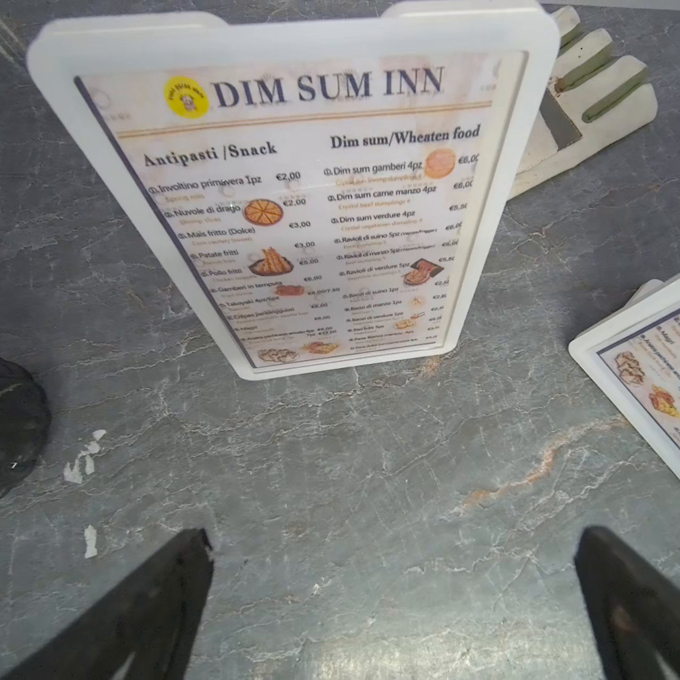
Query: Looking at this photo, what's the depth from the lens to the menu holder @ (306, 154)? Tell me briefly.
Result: About 14.9 cm.
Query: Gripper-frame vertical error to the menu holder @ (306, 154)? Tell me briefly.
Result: You need 8.0 cm up.
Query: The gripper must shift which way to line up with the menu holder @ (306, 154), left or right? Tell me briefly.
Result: Hmm, left.
